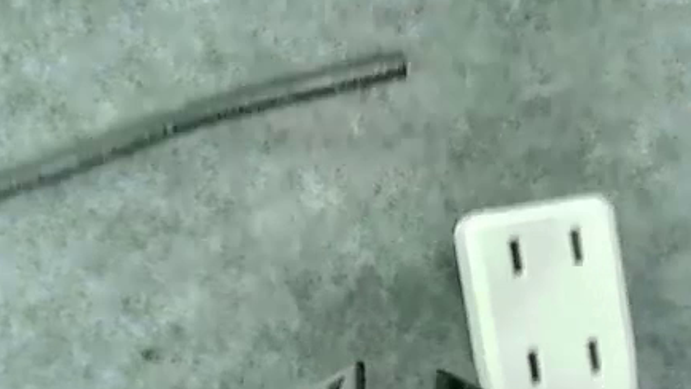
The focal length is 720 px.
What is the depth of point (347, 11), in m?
0.164
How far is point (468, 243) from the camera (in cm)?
13.9
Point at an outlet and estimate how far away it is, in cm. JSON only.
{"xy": [542, 281], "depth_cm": 13.9}
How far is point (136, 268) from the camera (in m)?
0.153
